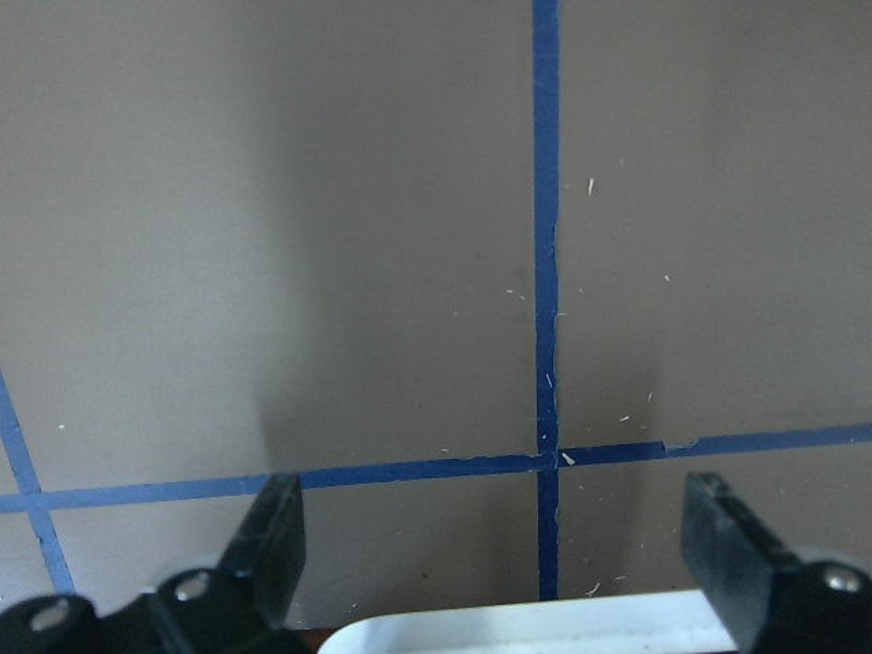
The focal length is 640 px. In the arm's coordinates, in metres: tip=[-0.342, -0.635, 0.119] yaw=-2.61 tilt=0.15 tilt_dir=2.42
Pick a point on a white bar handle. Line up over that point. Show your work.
White bar handle: pixel (545, 628)
Spot straight below the gripper: (465, 321)
Offset right in the image ≈ 0.009 m
Offset up in the image ≈ -0.025 m
Image right, in the arm's axes = (cos(yaw), sin(yaw)) = (cos(-2.61), sin(-2.61)) = (-0.862, -0.507)
Image up, in the arm's axes = (-sin(yaw), cos(yaw)) = (0.507, -0.862)
Move = offset right × image right + offset up × image up = 0.009 × (-0.862, -0.507) + (-0.025) × (0.507, -0.862) = (-0.020, 0.017) m
Goal = tip + move = (-0.342, -0.635) + (-0.020, 0.017) = (-0.362, -0.618) m
Length of the move = √((-0.020)² + 0.017²) = 0.026 m
Lined up to begin with (within 0.02 m)? 0.026 ≥ 0.02, so no
